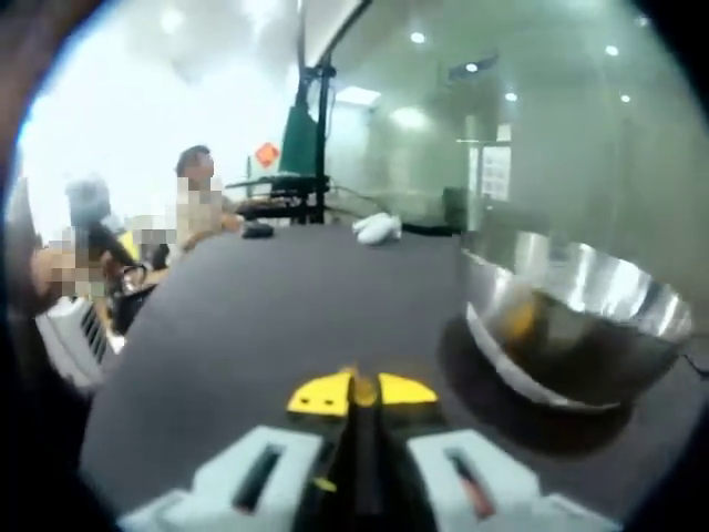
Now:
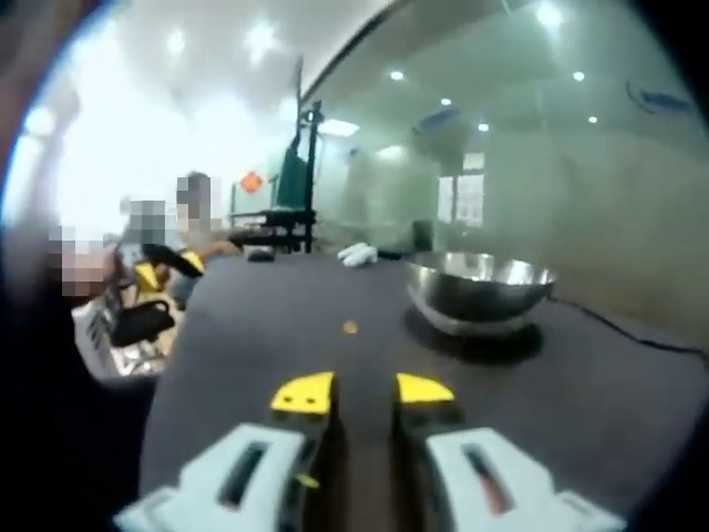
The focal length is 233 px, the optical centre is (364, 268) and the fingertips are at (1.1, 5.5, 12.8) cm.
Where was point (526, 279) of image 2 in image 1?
[635, 297]
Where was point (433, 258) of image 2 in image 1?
[500, 245]
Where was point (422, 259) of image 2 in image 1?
[486, 249]
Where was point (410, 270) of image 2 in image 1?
[470, 265]
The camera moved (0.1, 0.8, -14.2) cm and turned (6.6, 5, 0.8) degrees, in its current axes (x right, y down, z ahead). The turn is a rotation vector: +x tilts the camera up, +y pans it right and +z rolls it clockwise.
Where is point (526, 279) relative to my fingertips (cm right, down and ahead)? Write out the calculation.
Same point in image 1: (635, 297)
Lens distortion: too large to triangulate
Depth ≈ 26.6 cm
Right of the camera ≈ 22.4 cm
Down from the camera ≈ 1.6 cm
Offset = (right, down, depth) − fingertips = (22.4, 1.6, 26.6) − (1.1, 5.5, 12.8) = (21.3, -3.9, 13.8) cm
Between the fingers? no
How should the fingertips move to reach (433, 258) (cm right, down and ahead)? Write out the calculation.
Same point in image 1: (500, 245)
Lens distortion: too large to triangulate
Depth ≈ 34.8 cm
Right of the camera ≈ 10.6 cm
Down from the camera ≈ -1.5 cm
Offset = (right, down, depth) − fingertips = (10.6, -1.5, 34.8) − (1.1, 5.5, 12.8) = (9.5, -7.0, 22.0) cm
Between the fingers? no
